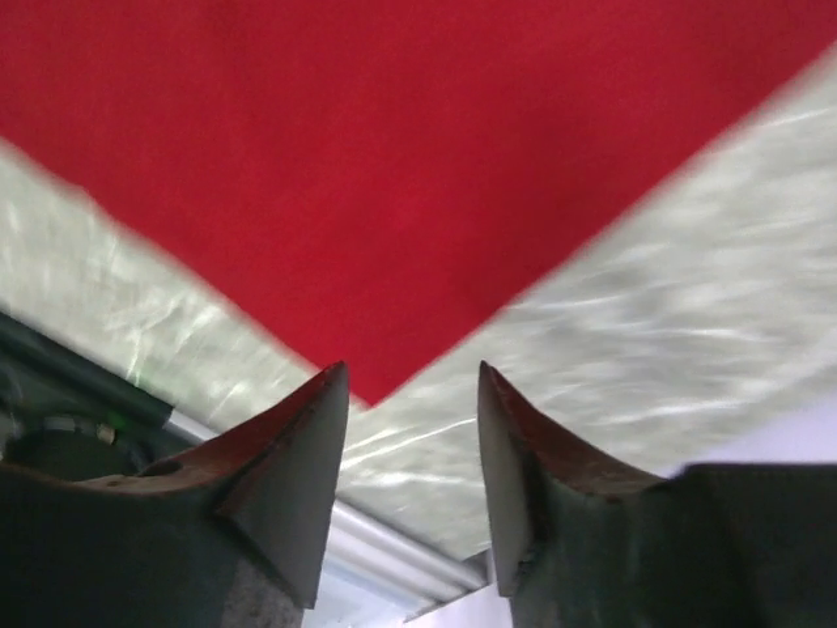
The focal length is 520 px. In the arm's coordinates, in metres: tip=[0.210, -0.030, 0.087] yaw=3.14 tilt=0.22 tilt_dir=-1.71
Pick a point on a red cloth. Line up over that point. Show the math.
Red cloth: pixel (370, 166)
Where the gripper would land: (411, 238)
Error right in the image ≈ -0.015 m
Error up in the image ≈ 0.031 m
Image right, in the arm's axes = (cos(yaw), sin(yaw)) = (cos(3.14), sin(3.14)) = (-1.000, 0.002)
Image up, in the arm's axes = (-sin(yaw), cos(yaw)) = (-0.002, -1.000)
Move = error right * image right + error up * image up = -0.015 * (-1.000, 0.002) + 0.031 * (-0.002, -1.000) = (0.015, -0.031) m
Target = tip + move = (0.210, -0.030) + (0.015, -0.031) = (0.225, -0.061) m
Length of the move = sqrt(0.015^2 + (-0.031)^2) = 0.034 m
Lined up to begin with (within 0.02 m)? 0.034 >= 0.02, so no
